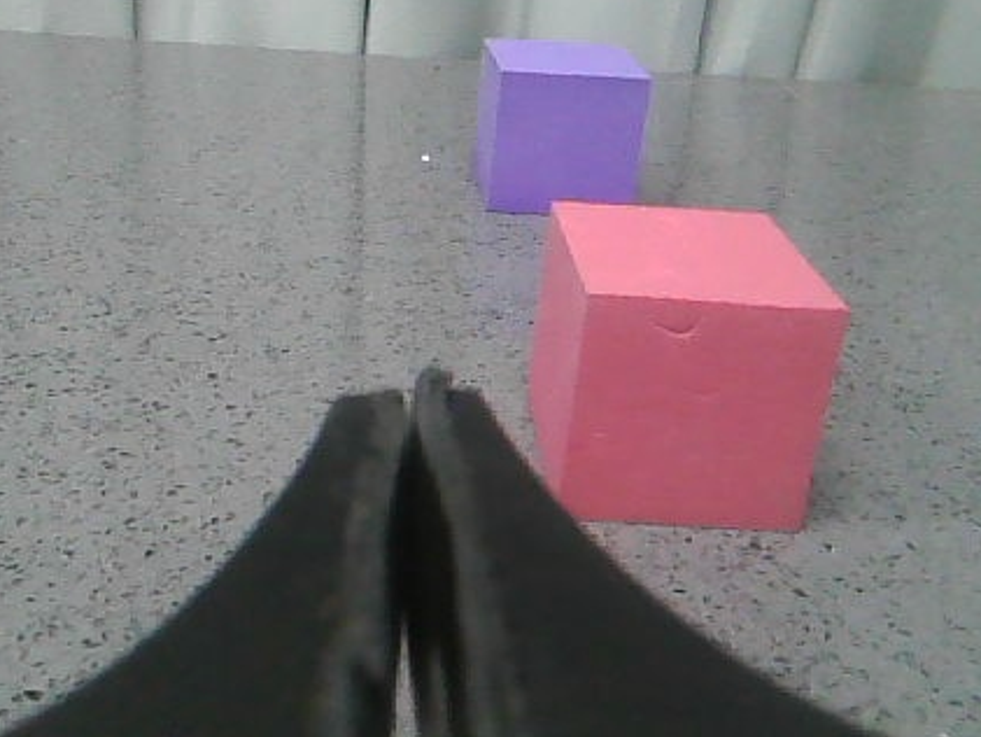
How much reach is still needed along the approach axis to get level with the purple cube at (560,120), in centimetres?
Still 34.5 cm.
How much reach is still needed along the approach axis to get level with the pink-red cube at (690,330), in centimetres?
Still 13.8 cm.
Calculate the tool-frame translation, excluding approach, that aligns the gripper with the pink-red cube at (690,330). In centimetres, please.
Move 6.8 cm right and 4.6 cm down.
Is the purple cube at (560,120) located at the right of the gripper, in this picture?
yes
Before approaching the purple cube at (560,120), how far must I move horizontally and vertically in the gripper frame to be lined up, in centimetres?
Go 6.7 cm right and 5.6 cm down.
